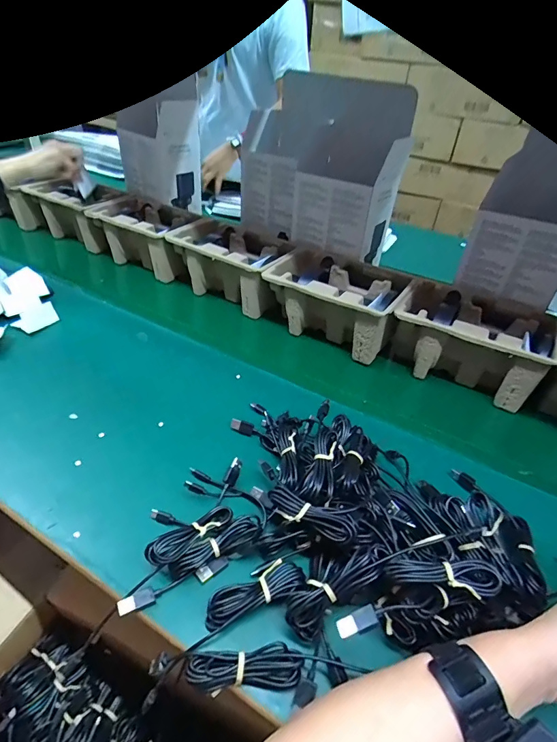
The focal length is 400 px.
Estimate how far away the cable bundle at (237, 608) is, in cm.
35.6
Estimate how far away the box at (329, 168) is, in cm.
76.6
